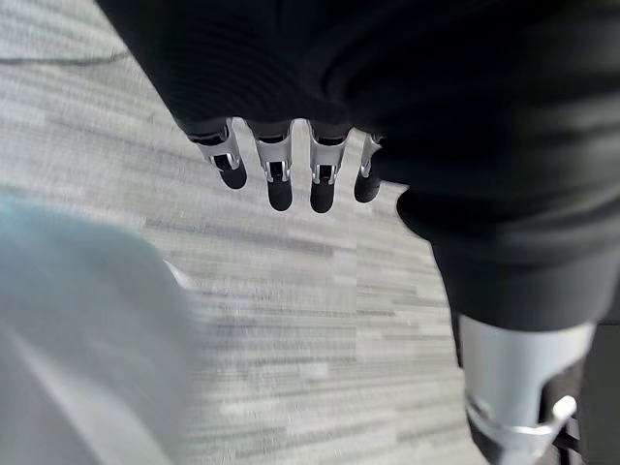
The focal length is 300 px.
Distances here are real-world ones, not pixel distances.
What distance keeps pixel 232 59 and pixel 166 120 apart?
0.633m

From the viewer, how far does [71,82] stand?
0.527 metres

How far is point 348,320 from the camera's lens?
30.07 inches

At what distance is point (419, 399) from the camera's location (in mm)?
864

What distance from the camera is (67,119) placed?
51.5cm

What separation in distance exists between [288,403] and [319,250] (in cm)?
35.0

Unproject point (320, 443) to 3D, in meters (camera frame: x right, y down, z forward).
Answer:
(0.008, 0.439, 0.688)

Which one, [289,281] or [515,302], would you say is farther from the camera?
[289,281]

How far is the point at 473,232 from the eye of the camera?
0.060 meters

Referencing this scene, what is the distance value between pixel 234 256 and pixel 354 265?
12.44 inches

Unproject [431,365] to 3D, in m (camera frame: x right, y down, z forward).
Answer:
(0.341, 0.346, 0.904)

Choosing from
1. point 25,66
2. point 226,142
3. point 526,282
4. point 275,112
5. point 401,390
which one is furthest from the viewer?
point 401,390

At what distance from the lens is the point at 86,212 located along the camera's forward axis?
51.2cm

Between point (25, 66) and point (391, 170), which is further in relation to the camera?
point (25, 66)

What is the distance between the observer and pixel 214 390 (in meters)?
0.586

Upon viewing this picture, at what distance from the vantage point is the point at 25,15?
50.5 centimetres

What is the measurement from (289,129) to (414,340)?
2.834ft

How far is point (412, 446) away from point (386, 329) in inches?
12.76

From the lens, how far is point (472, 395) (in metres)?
0.091

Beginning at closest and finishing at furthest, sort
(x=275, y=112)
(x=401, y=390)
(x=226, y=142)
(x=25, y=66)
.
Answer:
(x=275, y=112)
(x=226, y=142)
(x=25, y=66)
(x=401, y=390)

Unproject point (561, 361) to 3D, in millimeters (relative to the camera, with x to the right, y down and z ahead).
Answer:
(56, 26, 70)

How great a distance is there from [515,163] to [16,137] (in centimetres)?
67.9
